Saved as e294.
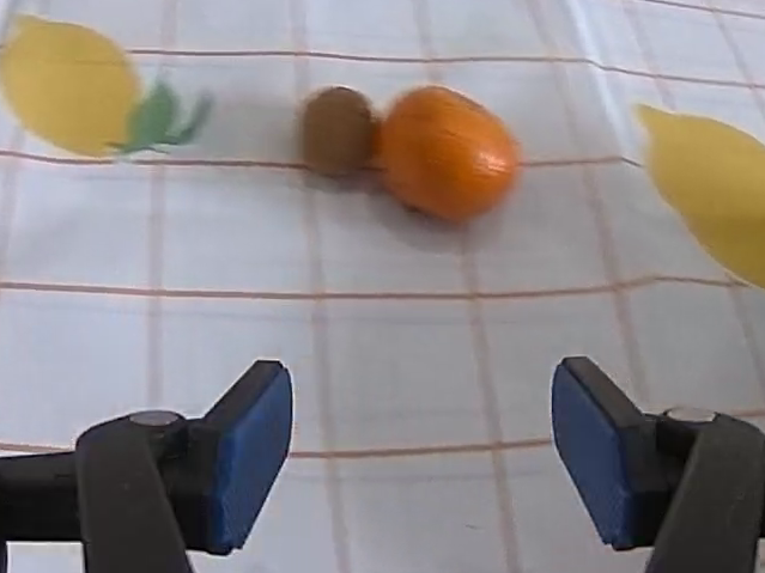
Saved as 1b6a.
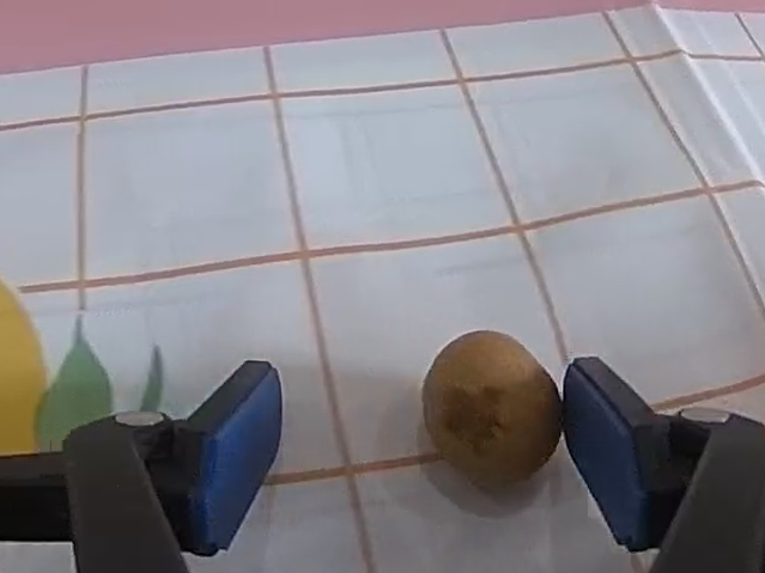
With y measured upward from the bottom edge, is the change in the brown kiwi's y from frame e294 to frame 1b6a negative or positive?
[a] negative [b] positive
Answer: a
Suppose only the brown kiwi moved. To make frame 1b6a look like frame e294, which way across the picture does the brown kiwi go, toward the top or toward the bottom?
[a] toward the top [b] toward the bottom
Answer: a
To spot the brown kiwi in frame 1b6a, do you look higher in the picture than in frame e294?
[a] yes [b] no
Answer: b
